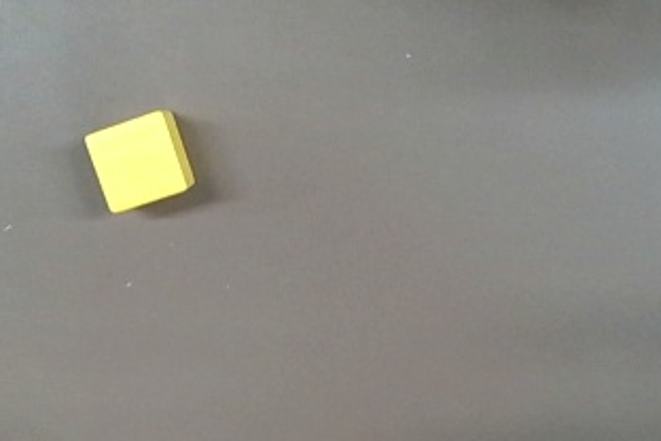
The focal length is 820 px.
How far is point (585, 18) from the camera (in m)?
0.50
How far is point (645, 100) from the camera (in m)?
0.51
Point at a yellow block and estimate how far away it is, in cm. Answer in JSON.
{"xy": [138, 153], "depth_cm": 49.2}
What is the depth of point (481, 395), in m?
0.56
